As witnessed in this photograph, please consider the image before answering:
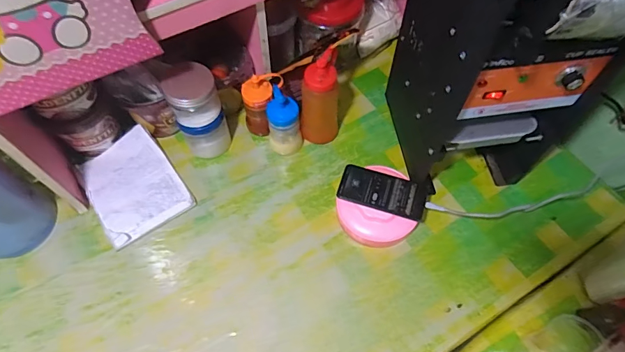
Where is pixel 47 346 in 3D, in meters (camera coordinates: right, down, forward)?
(-0.430, 0.277, 0.651)

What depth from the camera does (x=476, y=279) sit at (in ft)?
2.271

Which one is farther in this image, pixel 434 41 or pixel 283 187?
pixel 283 187

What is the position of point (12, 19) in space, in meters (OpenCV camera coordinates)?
(-0.335, -0.174, 0.447)

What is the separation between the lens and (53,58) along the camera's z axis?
50.5 centimetres

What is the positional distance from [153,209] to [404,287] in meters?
0.486

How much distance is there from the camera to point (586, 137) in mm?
902

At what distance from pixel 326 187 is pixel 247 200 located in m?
0.156

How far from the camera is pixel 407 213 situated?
69.5 centimetres

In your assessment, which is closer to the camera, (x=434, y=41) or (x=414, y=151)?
(x=434, y=41)

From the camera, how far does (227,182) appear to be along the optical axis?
2.638 ft

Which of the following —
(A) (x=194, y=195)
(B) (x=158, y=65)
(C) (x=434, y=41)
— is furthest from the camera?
(A) (x=194, y=195)

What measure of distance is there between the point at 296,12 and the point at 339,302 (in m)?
0.554

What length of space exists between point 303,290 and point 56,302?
16.59 inches

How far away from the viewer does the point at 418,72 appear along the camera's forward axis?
2.282 feet

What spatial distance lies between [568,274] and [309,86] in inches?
22.38

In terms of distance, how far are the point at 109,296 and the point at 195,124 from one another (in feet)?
1.093

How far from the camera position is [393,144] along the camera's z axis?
0.843 m

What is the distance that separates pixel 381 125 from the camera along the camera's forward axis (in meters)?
0.864

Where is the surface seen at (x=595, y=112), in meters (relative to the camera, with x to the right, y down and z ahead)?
(0.613, -0.137, 0.868)

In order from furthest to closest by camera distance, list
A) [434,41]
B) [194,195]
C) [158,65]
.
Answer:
[194,195], [158,65], [434,41]

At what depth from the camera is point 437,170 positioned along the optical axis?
2.660 feet
